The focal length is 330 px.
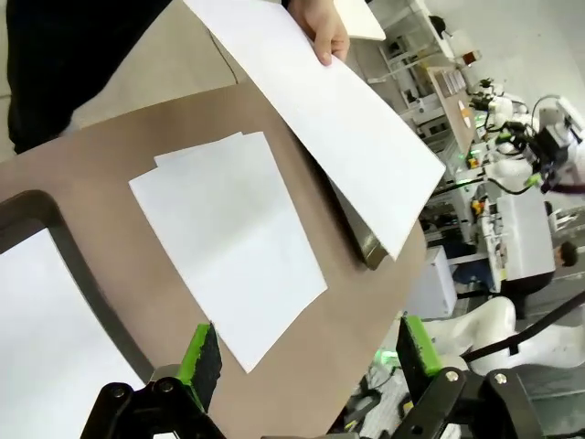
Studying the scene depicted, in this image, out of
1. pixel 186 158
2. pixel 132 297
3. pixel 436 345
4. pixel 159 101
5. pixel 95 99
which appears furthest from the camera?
pixel 159 101

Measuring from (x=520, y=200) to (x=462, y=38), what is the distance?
3003mm

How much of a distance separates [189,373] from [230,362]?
343 mm

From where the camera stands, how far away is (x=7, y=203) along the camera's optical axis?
0.764ft

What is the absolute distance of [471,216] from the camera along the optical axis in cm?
216.8

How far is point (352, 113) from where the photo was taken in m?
0.355

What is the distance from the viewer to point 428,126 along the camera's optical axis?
3.832 m

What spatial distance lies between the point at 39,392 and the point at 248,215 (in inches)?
14.46

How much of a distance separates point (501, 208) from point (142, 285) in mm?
2432

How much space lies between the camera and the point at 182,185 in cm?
41.6

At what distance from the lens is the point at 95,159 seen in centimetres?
33.5

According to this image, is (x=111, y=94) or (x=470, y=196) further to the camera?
(x=470, y=196)

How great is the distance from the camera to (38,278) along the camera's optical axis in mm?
260

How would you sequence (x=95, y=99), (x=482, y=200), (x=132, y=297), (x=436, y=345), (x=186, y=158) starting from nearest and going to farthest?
1. (x=132, y=297)
2. (x=186, y=158)
3. (x=436, y=345)
4. (x=95, y=99)
5. (x=482, y=200)

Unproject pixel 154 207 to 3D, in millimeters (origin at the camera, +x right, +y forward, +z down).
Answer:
(-168, 381, -19)

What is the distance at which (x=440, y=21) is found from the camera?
2.486m

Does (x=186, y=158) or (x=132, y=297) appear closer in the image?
(x=132, y=297)

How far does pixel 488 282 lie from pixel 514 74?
131.13 inches

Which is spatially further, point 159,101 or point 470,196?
point 470,196

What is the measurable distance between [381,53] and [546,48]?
8.297ft

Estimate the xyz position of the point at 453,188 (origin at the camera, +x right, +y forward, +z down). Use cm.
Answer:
(107.8, 200.7, -22.5)

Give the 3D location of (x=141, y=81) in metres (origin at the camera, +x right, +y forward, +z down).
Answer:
(-0.704, 1.344, -0.660)

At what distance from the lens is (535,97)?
11.793ft
